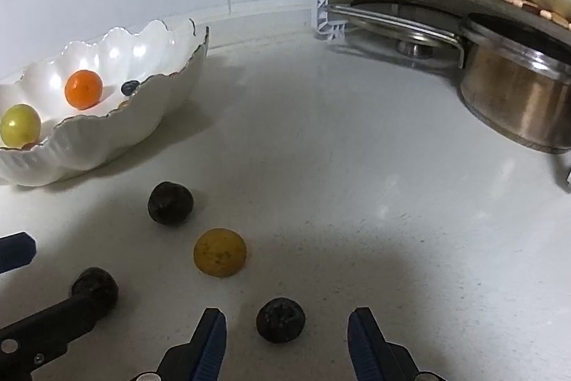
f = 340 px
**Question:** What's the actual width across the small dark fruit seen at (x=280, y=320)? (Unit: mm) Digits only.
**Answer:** 21

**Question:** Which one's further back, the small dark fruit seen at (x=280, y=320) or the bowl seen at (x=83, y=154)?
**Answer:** bowl

